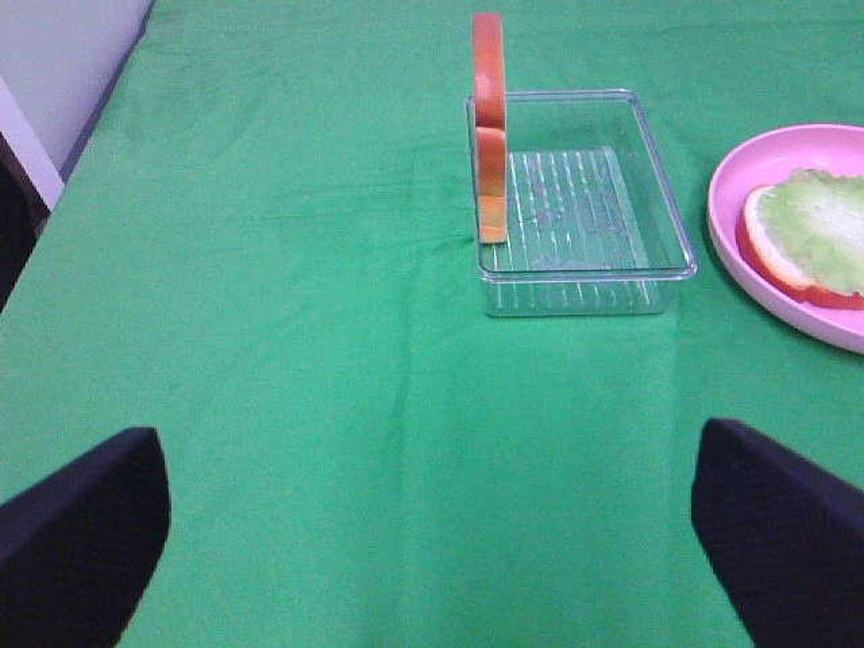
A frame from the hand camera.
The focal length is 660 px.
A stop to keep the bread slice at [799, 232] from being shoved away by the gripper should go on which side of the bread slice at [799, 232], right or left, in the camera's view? right
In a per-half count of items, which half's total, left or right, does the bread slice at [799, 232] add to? right
